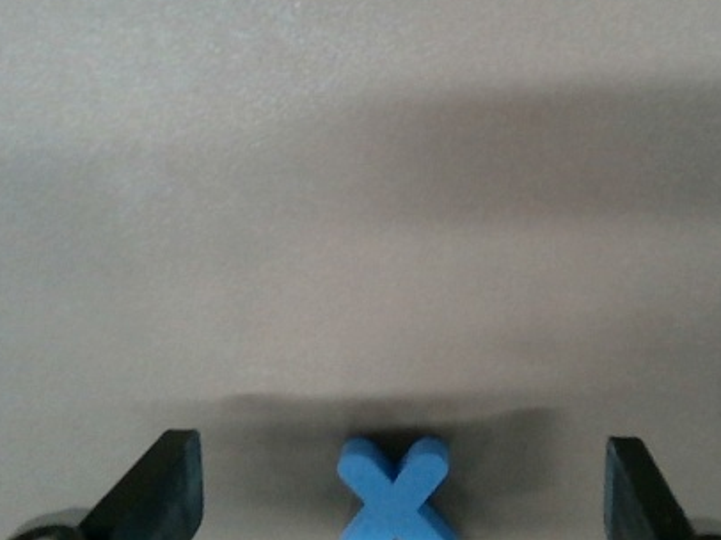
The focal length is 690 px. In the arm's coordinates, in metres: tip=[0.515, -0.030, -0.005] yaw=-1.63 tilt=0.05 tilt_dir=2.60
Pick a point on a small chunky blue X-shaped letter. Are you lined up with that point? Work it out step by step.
Small chunky blue X-shaped letter: at (396, 512)
Where the gripper would land: (404, 468)
Offset right in the picture ≈ -0.002 m
Offset up in the picture ≈ -0.008 m
Picture right, in the arm's axes = (cos(yaw), sin(yaw)) = (cos(-1.63), sin(-1.63)) = (-0.059, -0.998)
Picture up, in the arm's axes = (-sin(yaw), cos(yaw)) = (0.998, -0.059)
Move = offset right * picture right + offset up * picture up = -0.002 * (-0.059, -0.998) + (-0.008) * (0.998, -0.059) = (-0.008, 0.002) m
Goal = tip + move = (0.515, -0.030) + (-0.008, 0.002) = (0.507, -0.028) m
Length of the move = sqrt((-0.008)^2 + 0.002^2) = 0.008 m
Lined up (within 0.02 m)? 0.008 < 0.02, so yes
